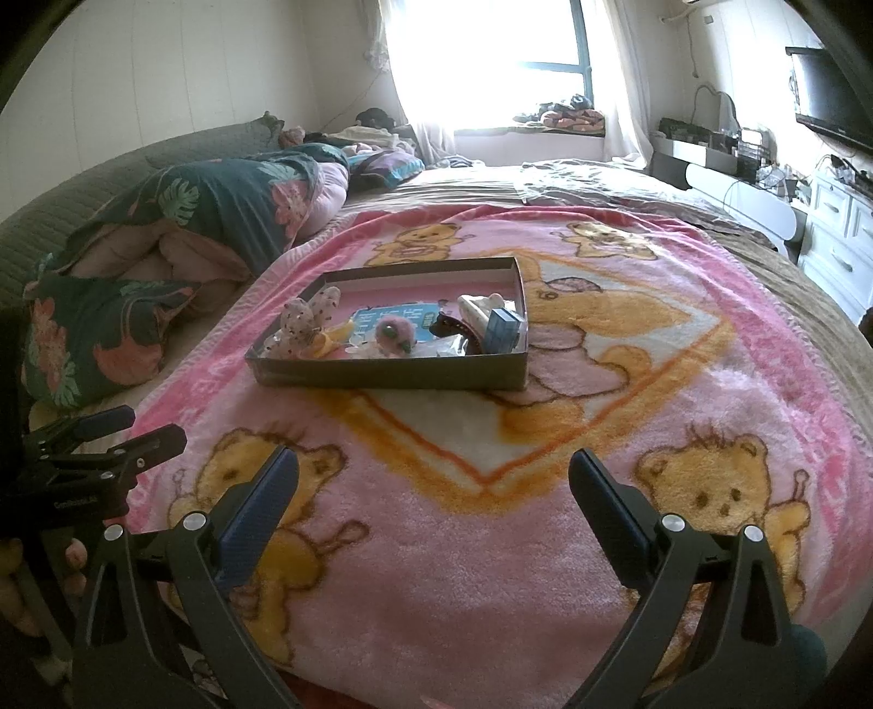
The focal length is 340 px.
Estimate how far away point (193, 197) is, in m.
0.443
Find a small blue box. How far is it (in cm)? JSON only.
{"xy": [504, 323], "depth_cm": 29.0}
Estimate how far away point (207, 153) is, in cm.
119.0
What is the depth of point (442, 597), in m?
0.162
